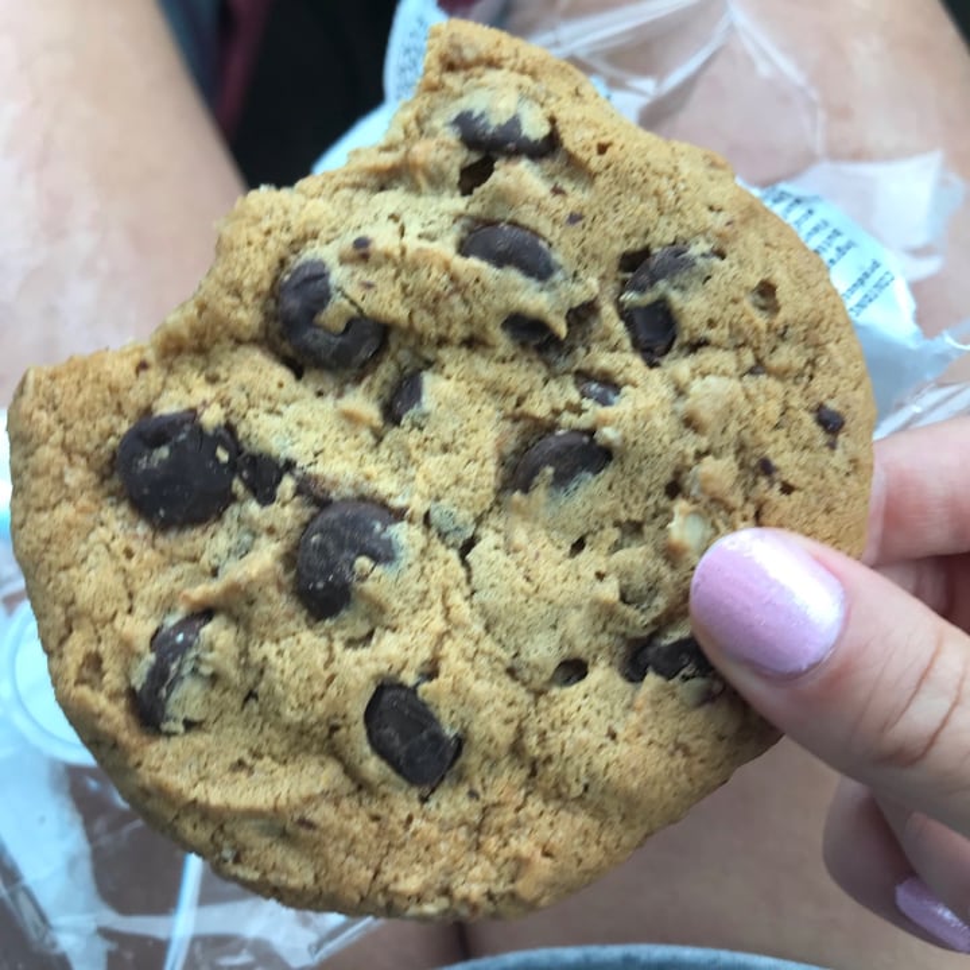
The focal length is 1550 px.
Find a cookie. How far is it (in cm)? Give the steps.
Location: (441, 500)
Edge pixels: (165, 830), (724, 163)
Span in pixels = √((724 − 165)² + (830 − 163)²) = 870 px
Physical span ≈ 8.3 cm
Distance = focal length × physical span ÷ span in pixels = 1550 × 8.3 ÷ 870 = 14.8 cm
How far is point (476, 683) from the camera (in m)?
0.145
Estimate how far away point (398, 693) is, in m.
0.144
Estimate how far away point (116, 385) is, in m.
0.150
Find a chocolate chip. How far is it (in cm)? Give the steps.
Location: (177, 469)
Edge pixels: (120, 445), (231, 491)
Span in pixels = √((231 − 120)² + (491 − 445)²) = 120 px
Physical span ≈ 1.1 cm
Distance = focal length × physical span ÷ span in pixels = 1550 × 1.1 ÷ 120 = 14.2 cm
